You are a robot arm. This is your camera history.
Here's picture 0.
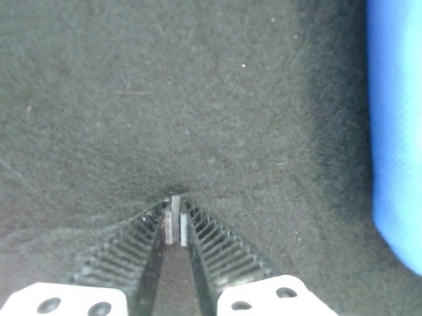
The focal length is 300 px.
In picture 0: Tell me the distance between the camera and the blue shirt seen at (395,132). approx. 12.0 cm
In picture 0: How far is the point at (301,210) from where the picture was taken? approx. 14.2 cm
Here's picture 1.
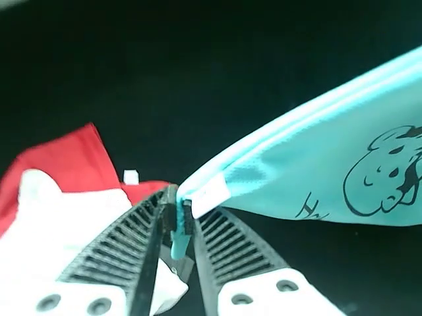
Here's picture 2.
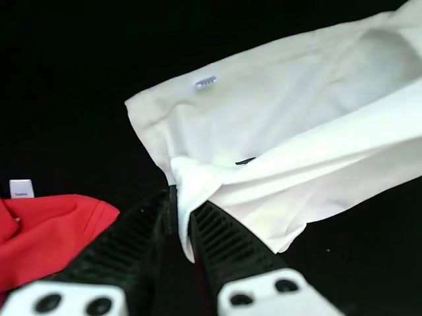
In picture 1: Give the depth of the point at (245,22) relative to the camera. approx. 35.5 cm
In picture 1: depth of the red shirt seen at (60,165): approx. 35.5 cm
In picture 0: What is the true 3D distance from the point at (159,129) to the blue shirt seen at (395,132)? approx. 9.8 cm
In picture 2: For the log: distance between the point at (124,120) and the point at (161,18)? approx. 8.5 cm
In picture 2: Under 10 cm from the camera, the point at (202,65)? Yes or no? no
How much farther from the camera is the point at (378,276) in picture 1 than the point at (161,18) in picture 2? 6.6 cm
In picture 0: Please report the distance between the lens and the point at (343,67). approx. 13.1 cm
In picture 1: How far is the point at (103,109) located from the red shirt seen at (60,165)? approx. 8.5 cm
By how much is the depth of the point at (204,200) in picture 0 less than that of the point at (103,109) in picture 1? 23.4 cm
